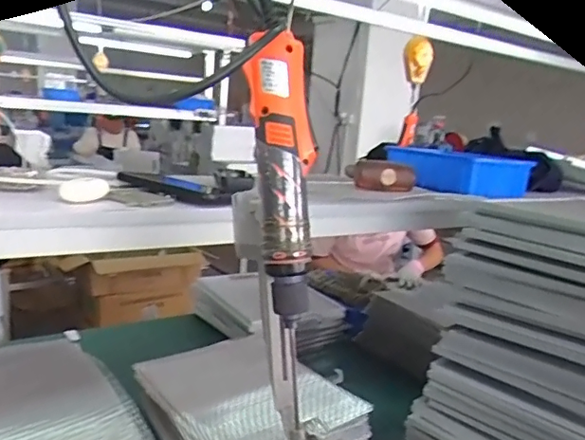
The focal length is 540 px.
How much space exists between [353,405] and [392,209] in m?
0.336

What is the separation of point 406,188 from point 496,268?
0.864ft

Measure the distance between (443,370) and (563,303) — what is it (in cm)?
20.8

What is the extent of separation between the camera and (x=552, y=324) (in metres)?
0.644

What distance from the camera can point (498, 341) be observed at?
2.288 feet

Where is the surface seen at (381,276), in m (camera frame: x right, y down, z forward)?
(0.339, 0.215, 2.051)

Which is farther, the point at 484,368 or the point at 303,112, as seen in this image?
the point at 484,368

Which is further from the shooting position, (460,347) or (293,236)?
(460,347)

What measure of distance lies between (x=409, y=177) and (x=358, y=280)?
0.684m

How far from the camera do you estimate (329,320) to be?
1358 mm

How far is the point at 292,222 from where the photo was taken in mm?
394

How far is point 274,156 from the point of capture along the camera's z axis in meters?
0.388

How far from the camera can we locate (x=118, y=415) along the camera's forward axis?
68.5 centimetres

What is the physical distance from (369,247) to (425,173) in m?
0.994

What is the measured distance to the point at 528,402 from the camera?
675 millimetres

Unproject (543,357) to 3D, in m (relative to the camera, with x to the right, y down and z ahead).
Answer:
(0.305, 0.166, 0.653)

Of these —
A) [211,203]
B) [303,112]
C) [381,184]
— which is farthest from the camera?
[381,184]

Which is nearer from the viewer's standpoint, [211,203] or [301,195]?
[301,195]

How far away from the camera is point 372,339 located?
135.4cm

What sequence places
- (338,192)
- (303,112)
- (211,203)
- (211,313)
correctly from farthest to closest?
(211,313), (338,192), (211,203), (303,112)

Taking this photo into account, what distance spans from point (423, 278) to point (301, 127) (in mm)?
1571

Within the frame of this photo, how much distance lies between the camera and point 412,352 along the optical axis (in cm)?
114.8

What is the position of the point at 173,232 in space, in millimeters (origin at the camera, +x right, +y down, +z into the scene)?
(-140, 15, 632)
